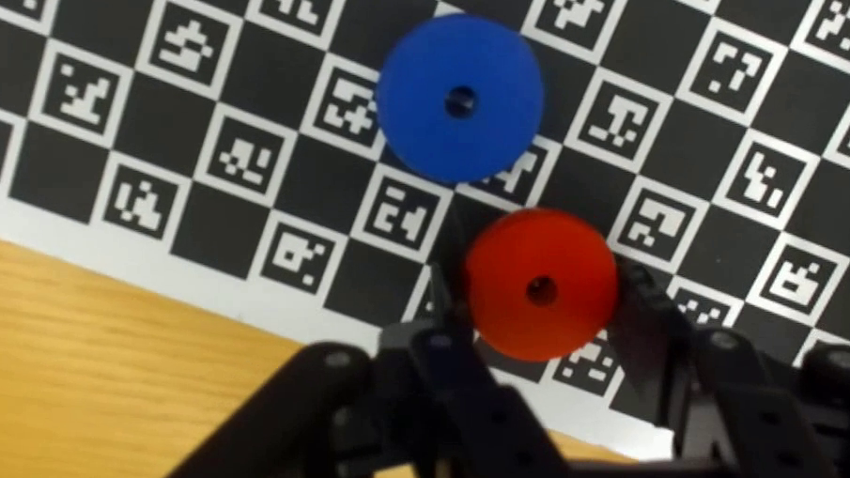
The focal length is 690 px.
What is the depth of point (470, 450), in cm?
9.0
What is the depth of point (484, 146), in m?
0.156
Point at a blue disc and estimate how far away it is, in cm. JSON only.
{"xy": [460, 121], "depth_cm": 15.4}
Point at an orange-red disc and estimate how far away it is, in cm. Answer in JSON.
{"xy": [542, 285], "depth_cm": 16.9}
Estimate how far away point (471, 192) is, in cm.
16.8
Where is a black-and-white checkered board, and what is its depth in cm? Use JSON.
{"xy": [93, 92], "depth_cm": 16.2}
